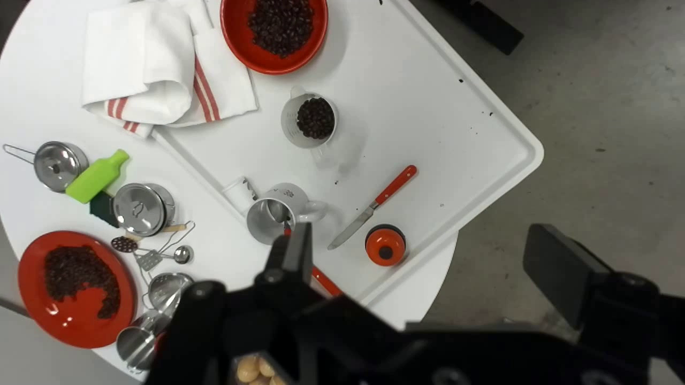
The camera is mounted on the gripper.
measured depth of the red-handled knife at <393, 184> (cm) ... 65.4
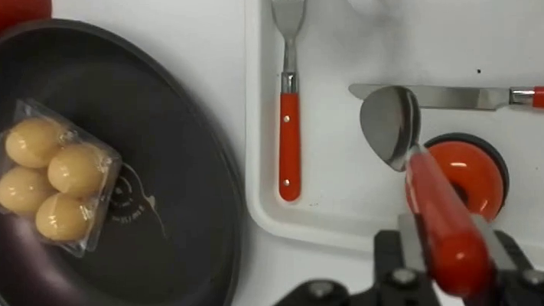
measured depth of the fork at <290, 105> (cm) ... 43.7
